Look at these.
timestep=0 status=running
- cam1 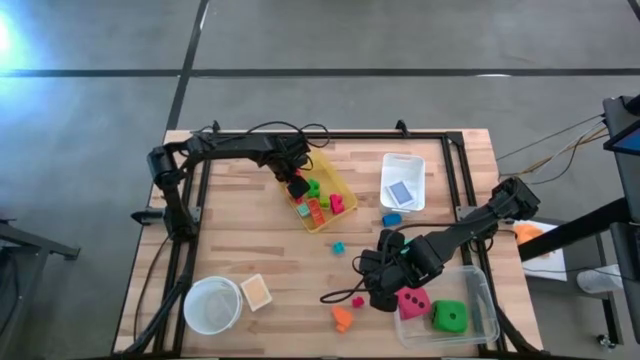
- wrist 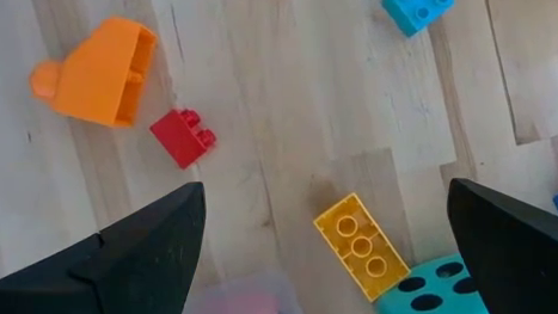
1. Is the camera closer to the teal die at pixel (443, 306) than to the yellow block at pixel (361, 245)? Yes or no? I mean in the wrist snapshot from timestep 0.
yes
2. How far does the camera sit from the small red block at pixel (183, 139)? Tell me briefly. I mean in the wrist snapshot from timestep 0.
It's roughly 23.3 cm from the lens.
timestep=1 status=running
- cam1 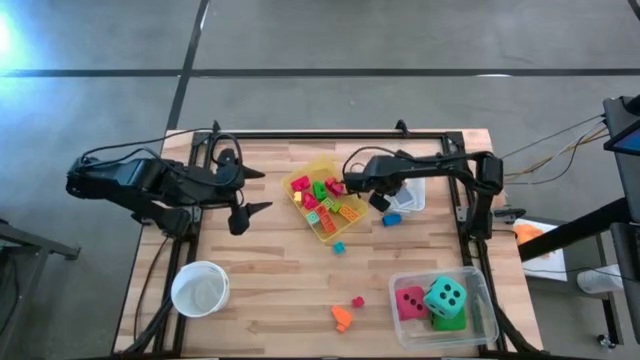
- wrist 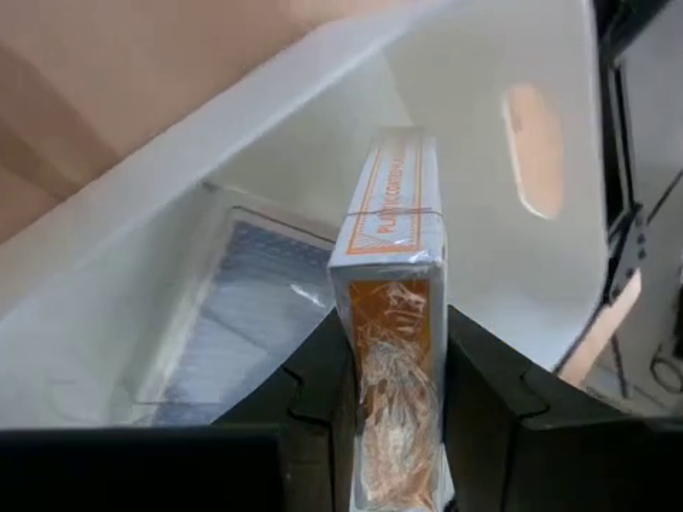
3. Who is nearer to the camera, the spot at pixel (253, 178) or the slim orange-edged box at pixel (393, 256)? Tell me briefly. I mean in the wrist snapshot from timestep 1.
The slim orange-edged box at pixel (393, 256) sits closer.
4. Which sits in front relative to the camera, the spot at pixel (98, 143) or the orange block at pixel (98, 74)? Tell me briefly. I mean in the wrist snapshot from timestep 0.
Closer: the orange block at pixel (98, 74)
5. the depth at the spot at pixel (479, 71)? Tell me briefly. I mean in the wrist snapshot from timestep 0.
Roughly 25.9 cm.
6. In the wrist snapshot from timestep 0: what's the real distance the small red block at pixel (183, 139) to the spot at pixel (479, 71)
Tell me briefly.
Roughly 20.3 cm.
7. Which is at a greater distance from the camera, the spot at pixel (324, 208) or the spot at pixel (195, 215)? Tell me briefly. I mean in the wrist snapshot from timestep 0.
I think the spot at pixel (324, 208).
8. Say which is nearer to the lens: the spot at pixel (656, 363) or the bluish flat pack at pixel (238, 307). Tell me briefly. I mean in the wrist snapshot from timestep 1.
The bluish flat pack at pixel (238, 307), by the look of it.
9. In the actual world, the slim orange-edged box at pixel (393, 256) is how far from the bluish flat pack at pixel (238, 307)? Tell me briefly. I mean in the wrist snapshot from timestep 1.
About 10.1 cm.
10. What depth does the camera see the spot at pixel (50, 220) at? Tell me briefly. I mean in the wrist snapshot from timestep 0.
Close to 26.9 cm.
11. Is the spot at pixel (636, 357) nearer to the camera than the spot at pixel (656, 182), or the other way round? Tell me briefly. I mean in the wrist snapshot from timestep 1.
The spot at pixel (656, 182) sits closer.
